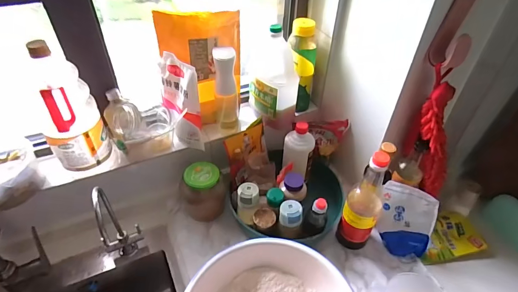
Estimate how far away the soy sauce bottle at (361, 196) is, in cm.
73.1
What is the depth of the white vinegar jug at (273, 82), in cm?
81.6
